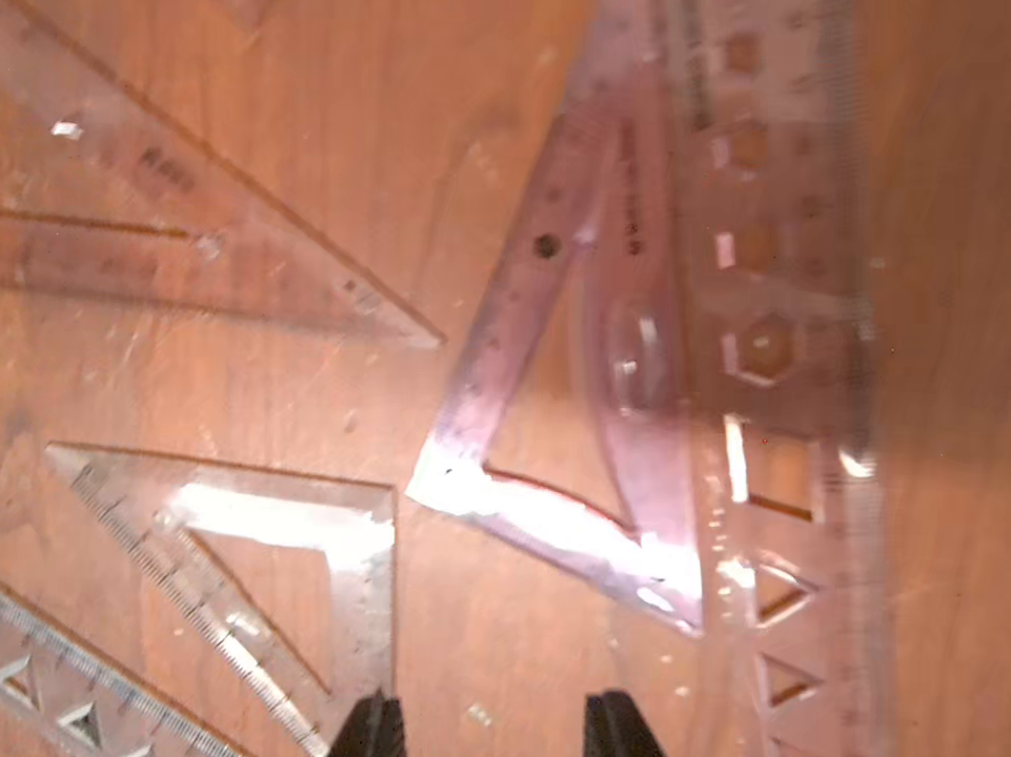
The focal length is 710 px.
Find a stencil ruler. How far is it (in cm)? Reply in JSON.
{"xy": [690, 202], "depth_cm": 13.2}
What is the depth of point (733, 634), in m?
0.150
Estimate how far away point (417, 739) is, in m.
0.170
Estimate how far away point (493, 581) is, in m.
0.156
